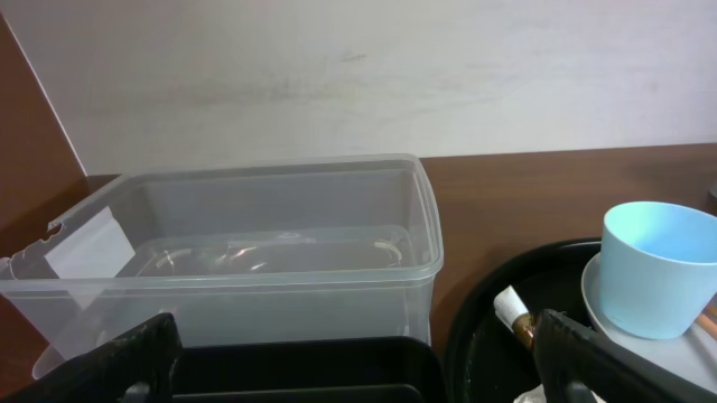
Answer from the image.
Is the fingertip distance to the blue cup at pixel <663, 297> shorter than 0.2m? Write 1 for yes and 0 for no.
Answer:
0
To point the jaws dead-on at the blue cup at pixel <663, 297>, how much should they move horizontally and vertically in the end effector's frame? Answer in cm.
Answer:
Right by 21.0cm, down by 9.5cm.
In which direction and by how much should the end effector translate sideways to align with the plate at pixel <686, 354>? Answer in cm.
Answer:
Right by 23.9cm.
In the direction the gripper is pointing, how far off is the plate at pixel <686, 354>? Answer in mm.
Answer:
117mm.
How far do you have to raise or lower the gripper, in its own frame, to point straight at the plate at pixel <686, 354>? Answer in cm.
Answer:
Down by 14.3cm.
